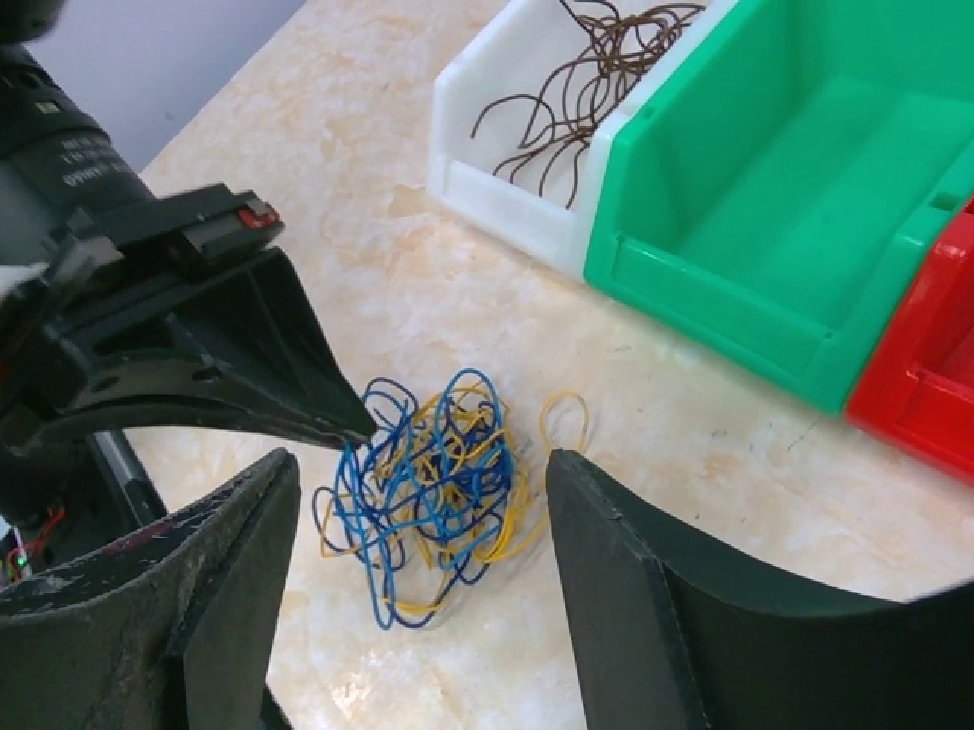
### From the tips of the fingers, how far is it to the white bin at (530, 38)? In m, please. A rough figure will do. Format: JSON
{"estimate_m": 0.29}

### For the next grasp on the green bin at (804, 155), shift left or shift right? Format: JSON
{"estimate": "right"}

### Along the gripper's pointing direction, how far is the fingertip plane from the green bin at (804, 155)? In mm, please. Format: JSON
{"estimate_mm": 200}

